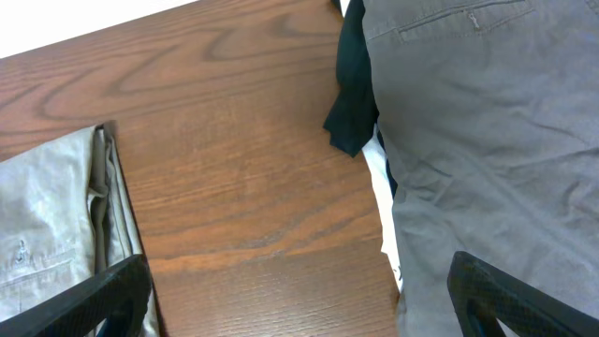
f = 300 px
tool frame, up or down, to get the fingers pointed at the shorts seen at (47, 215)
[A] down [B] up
A
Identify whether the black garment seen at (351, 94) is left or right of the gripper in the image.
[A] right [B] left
A
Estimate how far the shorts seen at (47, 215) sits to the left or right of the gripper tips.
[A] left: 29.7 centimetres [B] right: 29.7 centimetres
A
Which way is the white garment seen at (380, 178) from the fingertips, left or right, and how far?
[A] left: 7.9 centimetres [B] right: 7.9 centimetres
B
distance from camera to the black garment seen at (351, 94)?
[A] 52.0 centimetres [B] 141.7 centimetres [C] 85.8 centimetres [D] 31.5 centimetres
D
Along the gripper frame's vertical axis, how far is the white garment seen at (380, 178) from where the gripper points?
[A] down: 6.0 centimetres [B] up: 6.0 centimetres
A
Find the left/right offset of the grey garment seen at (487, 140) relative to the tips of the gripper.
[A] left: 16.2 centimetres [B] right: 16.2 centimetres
B
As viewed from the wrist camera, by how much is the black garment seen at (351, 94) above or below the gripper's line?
Up: 0.9 centimetres.
